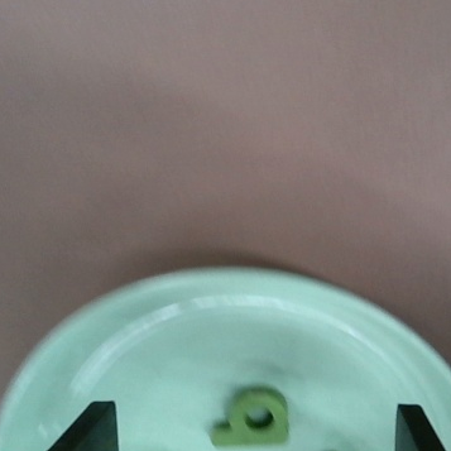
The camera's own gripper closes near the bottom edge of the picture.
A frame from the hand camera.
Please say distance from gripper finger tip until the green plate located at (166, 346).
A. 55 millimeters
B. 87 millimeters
A
